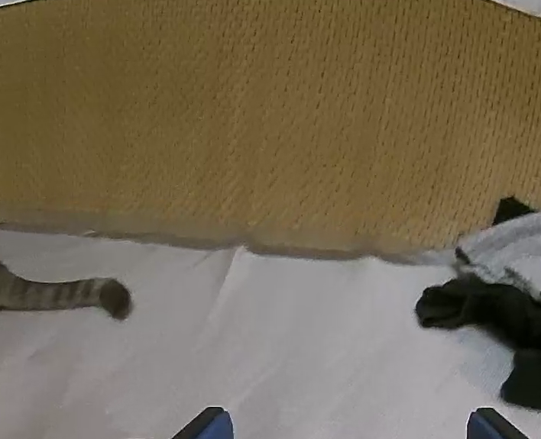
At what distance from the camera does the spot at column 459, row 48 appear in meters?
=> 0.743 meters
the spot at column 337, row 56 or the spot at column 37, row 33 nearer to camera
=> the spot at column 337, row 56
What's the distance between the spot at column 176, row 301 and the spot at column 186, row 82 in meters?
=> 0.342 meters
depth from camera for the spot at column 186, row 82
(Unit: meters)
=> 0.878 meters
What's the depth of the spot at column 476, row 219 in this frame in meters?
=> 0.782 meters
